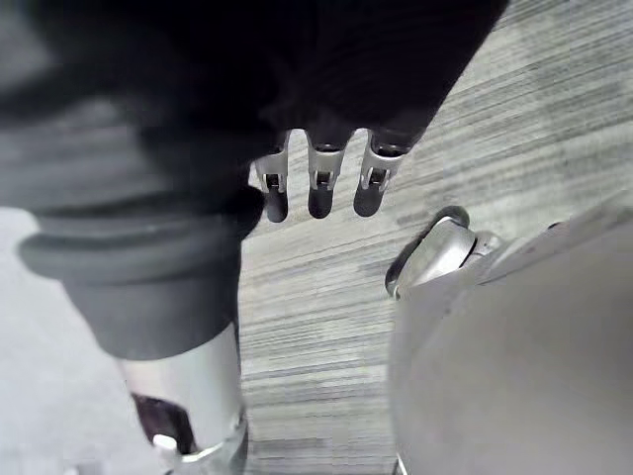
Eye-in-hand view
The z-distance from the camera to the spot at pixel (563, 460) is 9.2 cm.
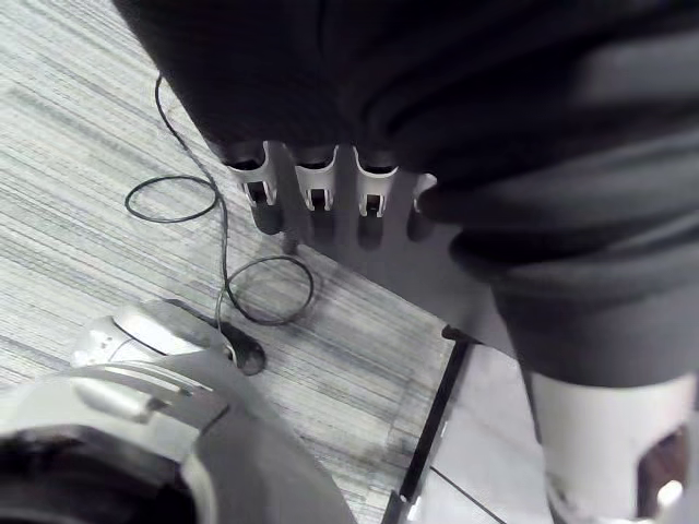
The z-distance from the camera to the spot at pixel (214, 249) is 57.1 cm.
